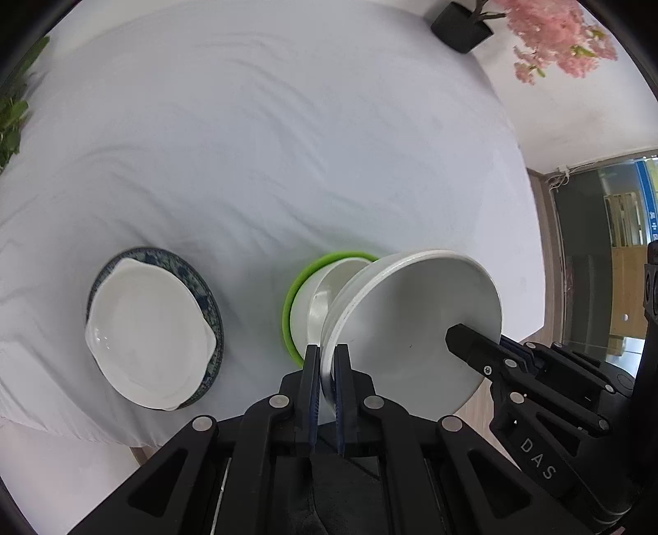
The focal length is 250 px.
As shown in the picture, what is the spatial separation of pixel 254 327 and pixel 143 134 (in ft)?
0.812

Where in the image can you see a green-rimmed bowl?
(304, 296)

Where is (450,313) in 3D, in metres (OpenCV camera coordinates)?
(0.071, 0.016, 0.140)

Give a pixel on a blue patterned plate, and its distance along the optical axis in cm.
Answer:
[209,304], 20.6 cm

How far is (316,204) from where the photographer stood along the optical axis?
0.241 m

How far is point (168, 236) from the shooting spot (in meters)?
0.200

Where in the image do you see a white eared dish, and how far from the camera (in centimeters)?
(144,333), 18.7 centimeters

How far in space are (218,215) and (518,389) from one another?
0.255 meters

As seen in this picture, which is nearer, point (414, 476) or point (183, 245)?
point (414, 476)

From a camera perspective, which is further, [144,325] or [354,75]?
[354,75]

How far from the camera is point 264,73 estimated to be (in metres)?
0.218

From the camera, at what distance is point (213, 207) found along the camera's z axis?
8.35 inches

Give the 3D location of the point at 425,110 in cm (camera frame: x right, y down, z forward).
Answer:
(13.5, -25.4, 28.4)

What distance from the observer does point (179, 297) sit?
0.198 m

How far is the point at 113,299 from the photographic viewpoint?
177 millimetres

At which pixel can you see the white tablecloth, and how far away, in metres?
[267,144], 0.225 metres

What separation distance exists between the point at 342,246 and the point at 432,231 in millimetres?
117

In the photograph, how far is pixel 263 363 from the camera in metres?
0.228

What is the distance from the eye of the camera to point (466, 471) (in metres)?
0.042

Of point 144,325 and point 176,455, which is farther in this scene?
point 144,325

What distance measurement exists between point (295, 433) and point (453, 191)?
334mm
